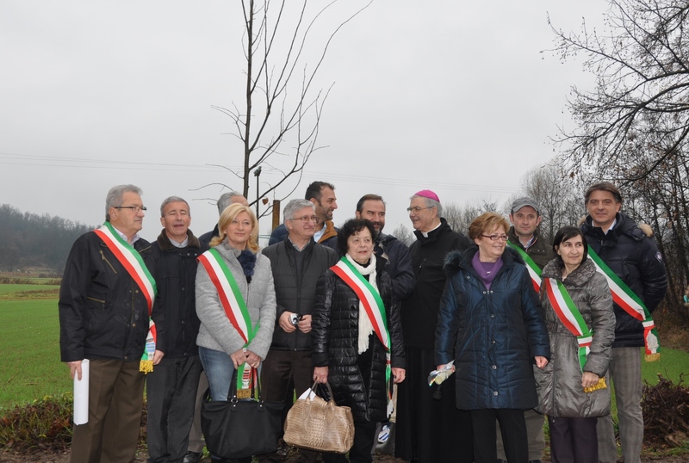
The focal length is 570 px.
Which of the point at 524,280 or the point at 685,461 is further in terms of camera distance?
the point at 685,461

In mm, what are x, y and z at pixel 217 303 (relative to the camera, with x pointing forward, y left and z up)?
(4227, 949, -537)

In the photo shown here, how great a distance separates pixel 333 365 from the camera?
421 cm

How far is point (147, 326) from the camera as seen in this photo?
13.8 feet

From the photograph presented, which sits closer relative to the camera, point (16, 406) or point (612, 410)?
point (16, 406)

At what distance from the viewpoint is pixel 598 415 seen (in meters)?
3.83

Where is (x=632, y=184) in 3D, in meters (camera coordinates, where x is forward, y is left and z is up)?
(12.45, -6.33, 1.03)

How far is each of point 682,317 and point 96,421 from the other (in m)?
22.6

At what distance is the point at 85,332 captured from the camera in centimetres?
394

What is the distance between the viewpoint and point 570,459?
392 centimetres

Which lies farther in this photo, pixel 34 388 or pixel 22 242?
pixel 22 242

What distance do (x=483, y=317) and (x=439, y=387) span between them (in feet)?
2.05

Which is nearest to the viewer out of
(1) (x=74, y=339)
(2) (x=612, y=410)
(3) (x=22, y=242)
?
(1) (x=74, y=339)

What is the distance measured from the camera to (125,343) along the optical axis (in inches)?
159

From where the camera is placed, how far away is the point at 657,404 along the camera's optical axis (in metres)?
6.10

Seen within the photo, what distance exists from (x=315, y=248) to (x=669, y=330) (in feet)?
67.0

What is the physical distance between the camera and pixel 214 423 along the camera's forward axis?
156 inches

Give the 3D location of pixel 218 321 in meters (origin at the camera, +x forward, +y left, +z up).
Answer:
(4.14, 0.92, -0.66)

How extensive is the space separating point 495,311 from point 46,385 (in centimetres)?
981

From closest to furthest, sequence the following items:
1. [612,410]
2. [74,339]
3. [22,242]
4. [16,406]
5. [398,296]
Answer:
[74,339], [398,296], [16,406], [612,410], [22,242]

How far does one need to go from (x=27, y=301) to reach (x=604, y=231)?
39.6m

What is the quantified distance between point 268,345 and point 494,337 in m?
1.64

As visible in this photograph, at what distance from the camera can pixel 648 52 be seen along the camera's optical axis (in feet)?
38.8
